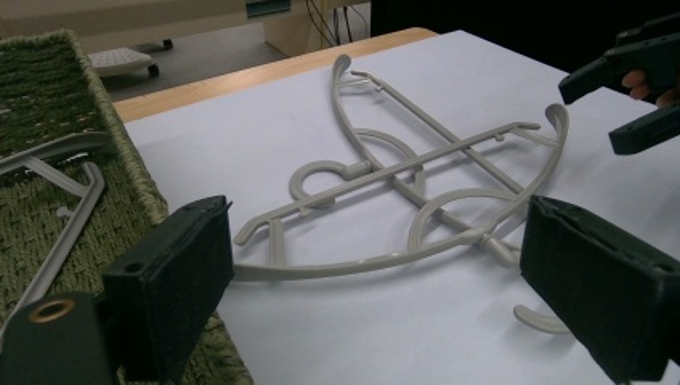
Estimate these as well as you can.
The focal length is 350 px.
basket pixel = column 48, row 97
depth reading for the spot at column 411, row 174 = 0.353 m
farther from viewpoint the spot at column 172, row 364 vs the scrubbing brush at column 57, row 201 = scrubbing brush not found
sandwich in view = NO
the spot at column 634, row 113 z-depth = 0.463 m
